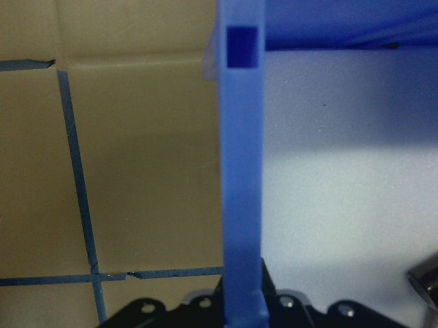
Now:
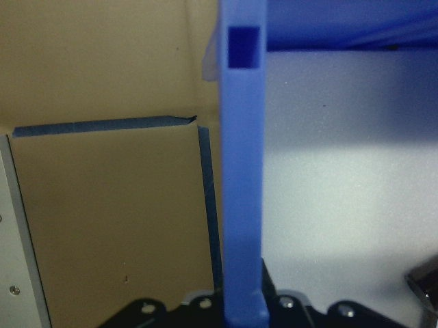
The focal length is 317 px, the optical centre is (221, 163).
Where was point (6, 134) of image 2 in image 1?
out of view
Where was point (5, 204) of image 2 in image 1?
out of view
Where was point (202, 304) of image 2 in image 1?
on the gripper
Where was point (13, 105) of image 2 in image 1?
out of view
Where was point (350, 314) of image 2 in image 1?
on the gripper
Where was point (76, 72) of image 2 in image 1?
out of view
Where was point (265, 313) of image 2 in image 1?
on the gripper
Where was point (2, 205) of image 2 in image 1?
out of view
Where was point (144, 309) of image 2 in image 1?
on the gripper
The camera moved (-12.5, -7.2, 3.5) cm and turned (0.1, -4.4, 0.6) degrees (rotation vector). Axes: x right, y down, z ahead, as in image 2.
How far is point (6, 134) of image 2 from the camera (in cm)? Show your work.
In image 1: out of view, so can't triangulate
Depth ≈ 30.0 cm
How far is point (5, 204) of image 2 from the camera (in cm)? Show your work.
In image 1: out of view, so can't triangulate
Depth ≈ 31.3 cm
